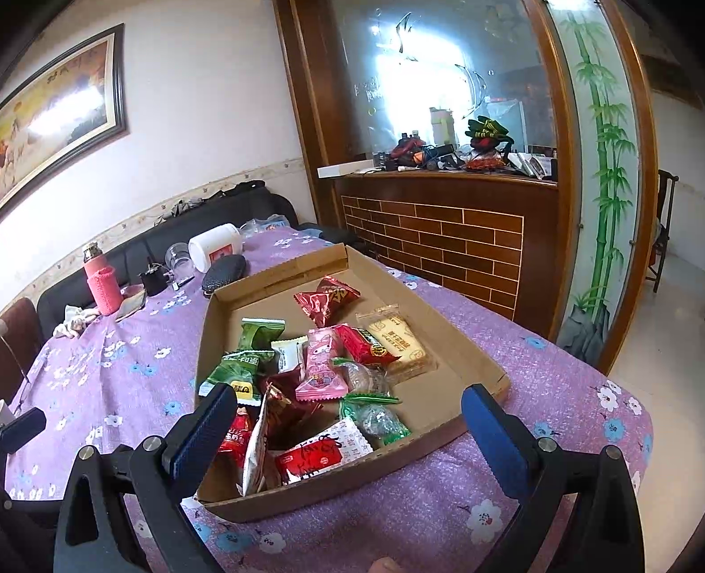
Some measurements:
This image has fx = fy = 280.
Could you check which is nearer to the camera, the spot at 204,488 or the spot at 309,194? Answer: spot at 204,488
The spot at 436,450 — depth? In meters, please. Number only. Answer: 0.15
Which is closer: the spot at 462,527, the spot at 201,149? Answer: spot at 462,527
At what distance from the camera does the spot at 335,224 appear? In meters, please. Number only. Answer: 1.70
Give an estimate of the distance between the spot at 462,527 and the spot at 335,224. In meters, please. Number only. Answer: 1.69
How far away from the viewer does the spot at 228,211 sit? In meters, please. Number only. Answer: 1.48
Distance from the spot at 309,194 to the spot at 201,149? In meters, please. Number only. Answer: 0.86
